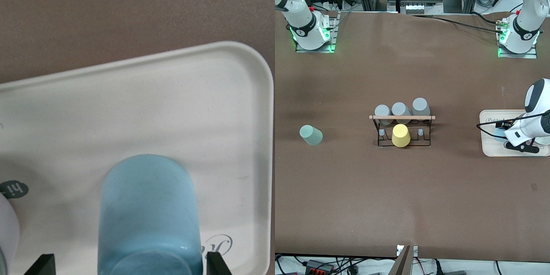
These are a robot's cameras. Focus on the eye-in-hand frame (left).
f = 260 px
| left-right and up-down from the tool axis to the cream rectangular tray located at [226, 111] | right: 0.07m, up: 0.10m |
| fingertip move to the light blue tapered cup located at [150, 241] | right: 0.01m, up: 0.03m, back: 0.04m |
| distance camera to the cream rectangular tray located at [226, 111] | 0.18m |
